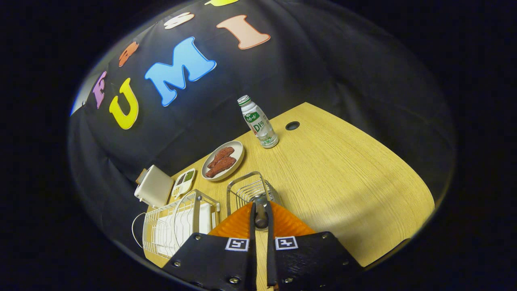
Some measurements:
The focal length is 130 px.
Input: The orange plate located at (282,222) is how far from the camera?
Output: 9.6cm
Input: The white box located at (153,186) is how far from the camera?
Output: 43.4cm
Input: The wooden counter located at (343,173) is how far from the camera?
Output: 21.9cm
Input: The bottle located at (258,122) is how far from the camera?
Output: 35.6cm
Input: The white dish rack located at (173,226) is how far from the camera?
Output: 29.0cm
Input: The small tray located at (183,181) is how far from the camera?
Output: 51.1cm
